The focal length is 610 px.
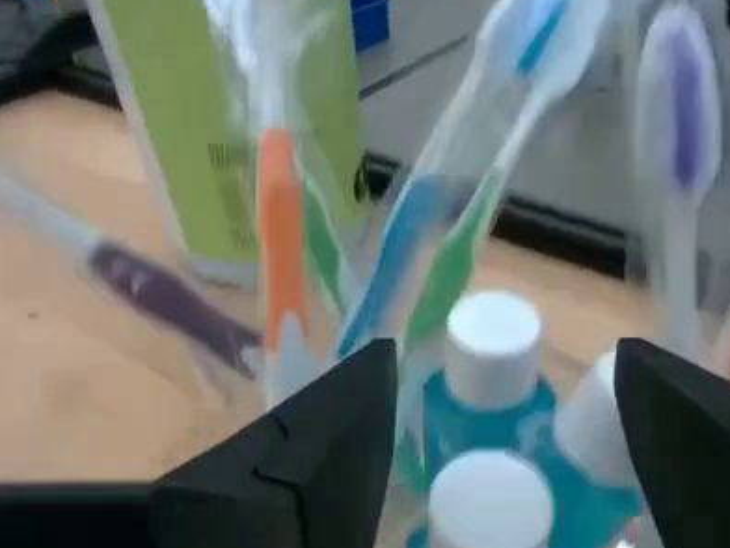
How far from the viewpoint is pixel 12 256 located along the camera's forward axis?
0.35 meters

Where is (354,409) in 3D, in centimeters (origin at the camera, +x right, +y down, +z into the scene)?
(-0.1, 1.7, 7.7)

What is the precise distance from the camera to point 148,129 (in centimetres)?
26.6

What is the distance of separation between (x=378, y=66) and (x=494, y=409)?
2.79 m

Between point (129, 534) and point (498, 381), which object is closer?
point (129, 534)

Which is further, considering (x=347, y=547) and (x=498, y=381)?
(x=498, y=381)

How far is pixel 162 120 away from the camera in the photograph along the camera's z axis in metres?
0.26

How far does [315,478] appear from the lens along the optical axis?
6.3 centimetres

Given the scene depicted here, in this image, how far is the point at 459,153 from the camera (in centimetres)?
15.8

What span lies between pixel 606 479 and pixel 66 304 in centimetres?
27.1

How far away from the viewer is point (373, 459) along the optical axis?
0.282 feet

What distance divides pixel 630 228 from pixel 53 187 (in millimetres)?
348

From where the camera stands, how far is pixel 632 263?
281mm

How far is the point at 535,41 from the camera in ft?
0.47

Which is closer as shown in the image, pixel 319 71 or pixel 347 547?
pixel 347 547

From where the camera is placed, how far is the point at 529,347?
136 millimetres

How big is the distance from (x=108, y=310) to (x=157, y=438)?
87 mm

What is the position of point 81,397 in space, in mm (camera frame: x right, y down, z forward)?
(-115, 51, 265)

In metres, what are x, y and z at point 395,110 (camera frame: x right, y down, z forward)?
(0.129, -0.650, 2.388)

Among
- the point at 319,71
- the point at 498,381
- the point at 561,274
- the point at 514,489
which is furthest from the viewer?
the point at 561,274

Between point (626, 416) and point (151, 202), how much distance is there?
338mm

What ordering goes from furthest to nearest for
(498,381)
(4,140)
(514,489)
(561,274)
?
(4,140)
(561,274)
(498,381)
(514,489)

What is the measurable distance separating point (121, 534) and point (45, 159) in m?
0.45
